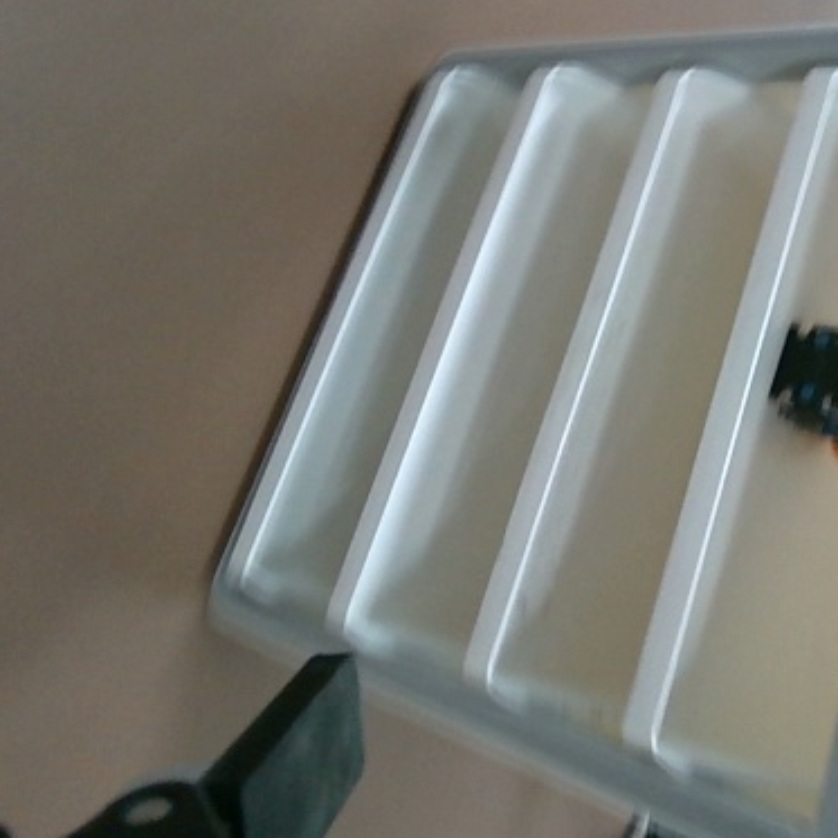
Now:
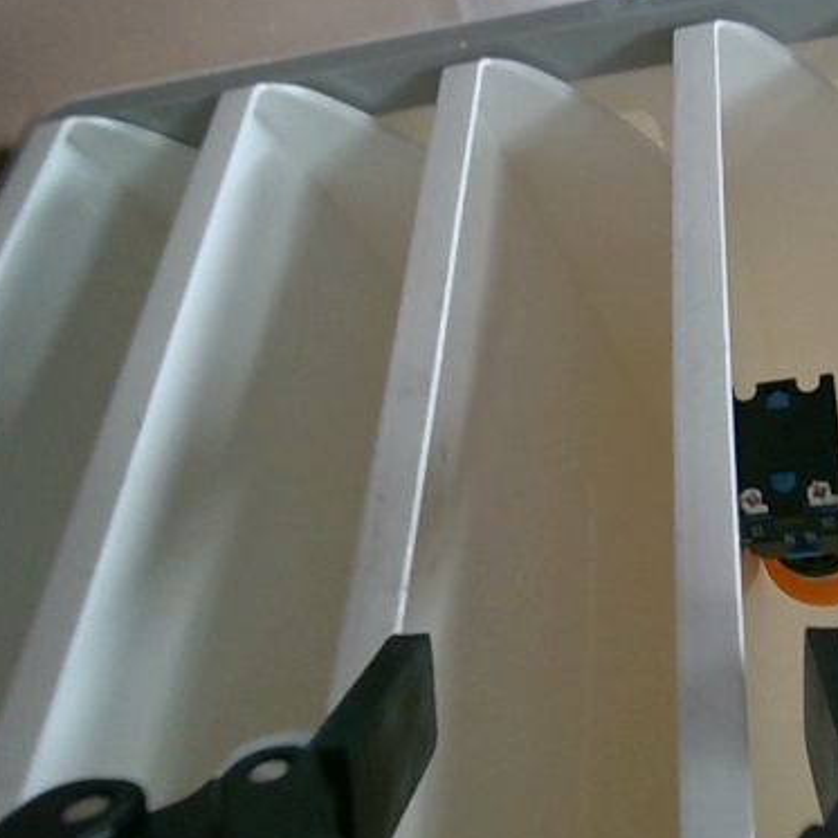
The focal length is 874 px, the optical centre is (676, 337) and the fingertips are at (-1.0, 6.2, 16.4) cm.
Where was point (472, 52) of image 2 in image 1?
[688, 61]
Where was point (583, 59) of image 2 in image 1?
[761, 70]
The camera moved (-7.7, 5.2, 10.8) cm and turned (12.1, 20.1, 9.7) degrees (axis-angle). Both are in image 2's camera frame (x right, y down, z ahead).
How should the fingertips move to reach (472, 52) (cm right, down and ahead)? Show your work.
In image 1: (688, 61)
Lens distortion: small
Corrected for the turn = (688, 61) rotated by (-12.1, -20.1, -9.7) degrees = (343, 272)
Shift in y = 272 - 52 = 220 px
Pixels from centre = 272 - 337 = -65 px
Depth = (focal length * move down - pixels from centre * move ahead) / shift = (874 * 5.2 - (-65) * 10.8) / 220 = (4544.8 - (-702)) / 220 = 5246.8 / 220 = 23.8 cm
Right of the camera = (x - centre x) * depth / focal length = (472 - 676) * 23.8 / 874 = -5.6 cm
Down from the camera = (y - centre y) * depth / focal length = (52 - 337) * 23.8 / 874 = -7.8 cm
From the fingertips = (right, down, depth) - fingertips = (-5.6, -7.8, 23.8) - (-1.0, 6.2, 16.4) = (-4.6, -14.0, 7.4) cm
Between the fingers? no
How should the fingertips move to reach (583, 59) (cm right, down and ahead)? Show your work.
In image 1: (761, 70)
Lens distortion: small
Corrected for the turn = (761, 70) rotated by (-12.1, -20.1, -9.7) degrees = (421, 273)
Shift in y = 273 - 59 = 214 px
Pixels from centre = 273 - 337 = -64 px
Depth = (focal length * move down - pixels from centre * move ahead) / shift = (874 * 5.2 - (-64) * 10.8) / 214 = (4544.8 - (-691.2)) / 214 = 5236 / 214 = 24.5 cm
Right of the camera = (x - centre x) * depth / focal length = (583 - 676) * 24.5 / 874 = -2.6 cm
Down from the camera = (y - centre y) * depth / focal length = (59 - 337) * 24.5 / 874 = -7.8 cm
From the fingertips = (right, down, depth) - fingertips = (-2.6, -7.8, 24.5) - (-1.0, 6.2, 16.4) = (-1.6, -14.0, 8.1) cm
Between the fingers? no
